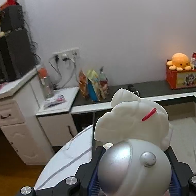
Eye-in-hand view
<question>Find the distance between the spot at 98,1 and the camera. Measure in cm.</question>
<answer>110 cm</answer>
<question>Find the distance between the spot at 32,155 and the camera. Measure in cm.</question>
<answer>122 cm</answer>
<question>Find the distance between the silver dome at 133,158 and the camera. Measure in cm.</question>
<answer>7 cm</answer>
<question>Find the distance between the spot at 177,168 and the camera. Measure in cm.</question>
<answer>8 cm</answer>
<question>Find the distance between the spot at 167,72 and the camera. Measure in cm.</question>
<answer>126 cm</answer>
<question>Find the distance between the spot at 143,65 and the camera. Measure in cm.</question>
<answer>131 cm</answer>
